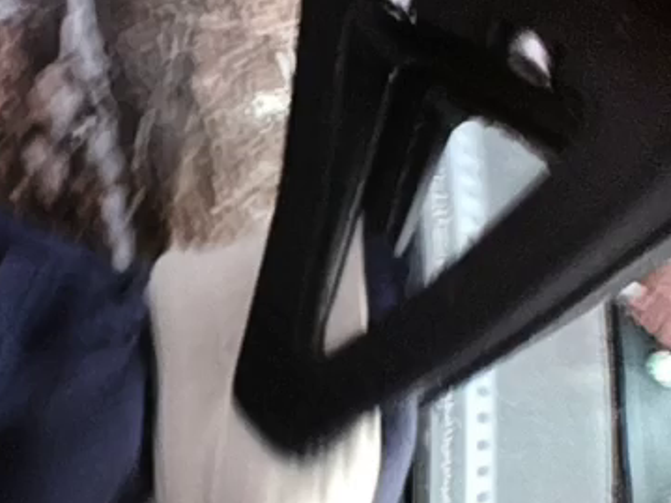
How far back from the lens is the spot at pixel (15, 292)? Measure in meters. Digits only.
0.090
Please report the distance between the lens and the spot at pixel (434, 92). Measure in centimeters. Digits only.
9.7
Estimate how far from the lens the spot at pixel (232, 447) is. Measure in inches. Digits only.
3.5
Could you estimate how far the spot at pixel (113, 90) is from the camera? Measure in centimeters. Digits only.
11.8
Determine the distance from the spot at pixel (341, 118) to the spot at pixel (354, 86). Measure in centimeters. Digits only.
0.5
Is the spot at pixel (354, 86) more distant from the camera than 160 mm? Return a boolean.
False
